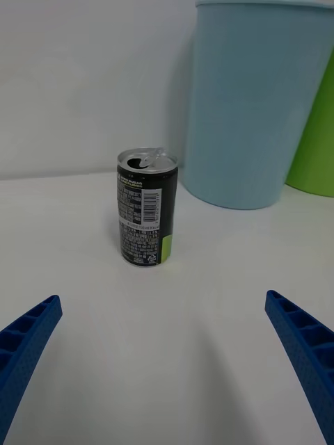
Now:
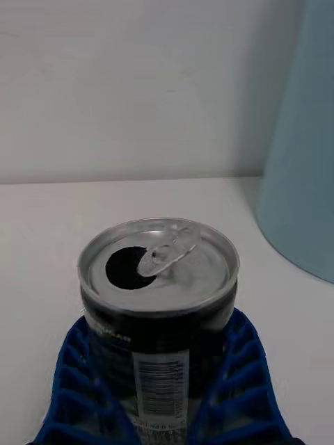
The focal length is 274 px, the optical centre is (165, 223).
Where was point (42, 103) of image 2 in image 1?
[38, 118]
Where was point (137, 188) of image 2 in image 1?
[104, 177]
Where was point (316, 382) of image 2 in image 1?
[226, 242]
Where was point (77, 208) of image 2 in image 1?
[65, 190]
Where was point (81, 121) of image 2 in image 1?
[65, 131]
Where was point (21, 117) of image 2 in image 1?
[21, 128]
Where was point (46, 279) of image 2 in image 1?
[59, 224]
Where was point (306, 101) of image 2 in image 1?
[200, 110]
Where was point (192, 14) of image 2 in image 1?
[136, 69]
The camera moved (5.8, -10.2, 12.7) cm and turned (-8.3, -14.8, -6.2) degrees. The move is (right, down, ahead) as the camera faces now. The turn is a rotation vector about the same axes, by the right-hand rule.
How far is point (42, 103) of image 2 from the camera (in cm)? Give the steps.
In image 1: (38, 118)
Lens distortion: small
With the camera's turn undone = (38, 118) rotated by (8.3, 14.8, 6.2) degrees = (124, 70)
Parallax in x = 124 - 42 = 82 px
Pixels from centre = 124 - 165 = -41 px
Depth = (focal length * move right - pixels from centre * move ahead) / parallax = (274 * 5.8 - (-41) * 12.7) / 82 = (1589.2 - (-520.7)) / 82 = 2109.9 / 82 = 25.7 cm
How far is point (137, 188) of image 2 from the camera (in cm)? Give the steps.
In image 1: (104, 177)
Lens distortion: small
With the camera's turn undone = (104, 177) rotated by (8.3, 14.8, 6.2) degrees = (182, 134)
Parallax in y = 134 - 188 = -54 px
Pixels from centre = 134 - 223 = -89 px
Depth = (focal length * move down - pixels from centre * move ahead) / parallax = (274 * (-10.2) - (-89) * 12.7) / (-54) = (-2794.8 - (-1130.3)) / (-54) = -1664.5 / (-54) = 30.8 cm
